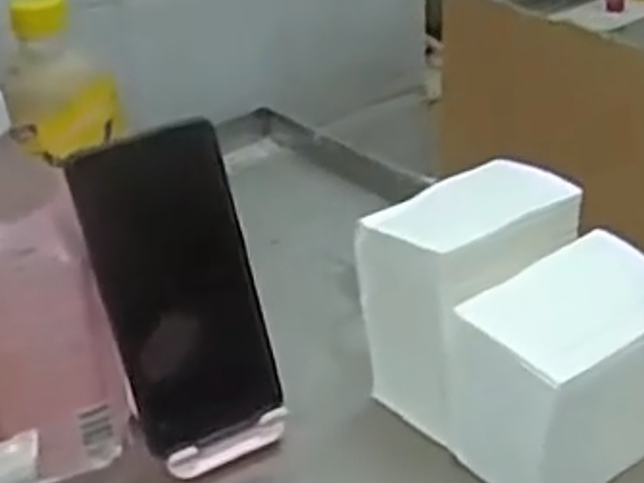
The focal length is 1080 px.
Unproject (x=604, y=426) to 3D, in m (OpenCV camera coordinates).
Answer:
(0.132, 0.086, 0.503)

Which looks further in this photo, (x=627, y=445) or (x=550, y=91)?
(x=550, y=91)

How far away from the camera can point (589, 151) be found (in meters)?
0.64

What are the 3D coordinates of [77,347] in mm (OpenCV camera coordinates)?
(-120, 52, 537)

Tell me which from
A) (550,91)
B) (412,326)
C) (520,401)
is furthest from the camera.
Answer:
(550,91)

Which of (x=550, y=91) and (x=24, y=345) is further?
(x=550, y=91)

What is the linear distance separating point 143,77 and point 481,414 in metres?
0.42

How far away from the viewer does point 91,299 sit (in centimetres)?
53.6

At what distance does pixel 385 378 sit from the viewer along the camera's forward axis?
59.0 cm

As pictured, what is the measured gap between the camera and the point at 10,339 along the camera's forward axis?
51.6cm

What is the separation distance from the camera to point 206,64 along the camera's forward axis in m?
0.85

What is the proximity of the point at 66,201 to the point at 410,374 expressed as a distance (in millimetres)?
196

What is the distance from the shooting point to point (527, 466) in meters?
0.50

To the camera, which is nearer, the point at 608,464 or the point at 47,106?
the point at 608,464

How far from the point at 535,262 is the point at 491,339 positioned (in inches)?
2.37

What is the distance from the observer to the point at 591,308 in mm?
501

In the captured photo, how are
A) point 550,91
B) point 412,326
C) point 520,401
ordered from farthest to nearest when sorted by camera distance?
point 550,91
point 412,326
point 520,401

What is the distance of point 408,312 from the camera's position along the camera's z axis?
548 millimetres

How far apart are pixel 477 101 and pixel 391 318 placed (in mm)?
192

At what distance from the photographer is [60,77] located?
587 mm

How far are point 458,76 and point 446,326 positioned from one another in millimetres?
228

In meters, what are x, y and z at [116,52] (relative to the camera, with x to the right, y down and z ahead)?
(-0.152, -0.140, 0.804)

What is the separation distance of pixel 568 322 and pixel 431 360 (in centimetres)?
7.9
